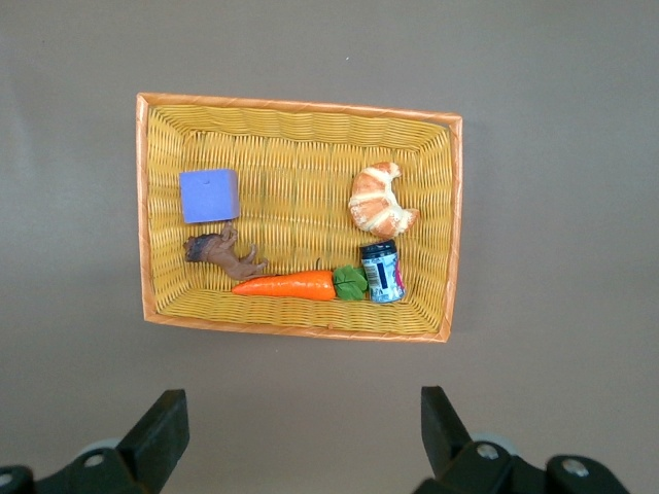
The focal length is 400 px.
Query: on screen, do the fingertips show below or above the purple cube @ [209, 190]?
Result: below
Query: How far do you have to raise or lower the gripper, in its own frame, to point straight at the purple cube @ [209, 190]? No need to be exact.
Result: 4 in up
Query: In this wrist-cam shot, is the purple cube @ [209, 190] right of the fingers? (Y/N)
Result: N
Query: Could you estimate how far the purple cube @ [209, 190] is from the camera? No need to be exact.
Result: 19 in
